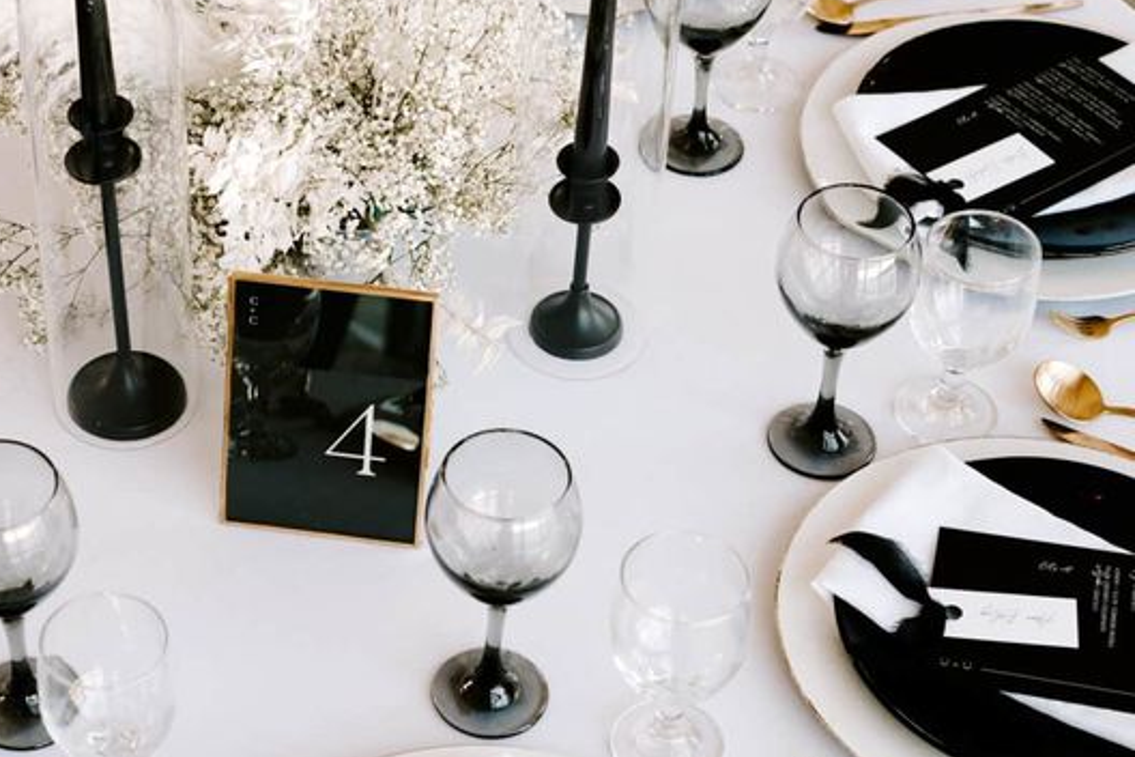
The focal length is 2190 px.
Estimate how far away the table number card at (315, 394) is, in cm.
155.1
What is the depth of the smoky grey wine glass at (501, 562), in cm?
144.9
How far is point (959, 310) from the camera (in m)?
1.674
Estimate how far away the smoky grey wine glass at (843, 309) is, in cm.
159.0
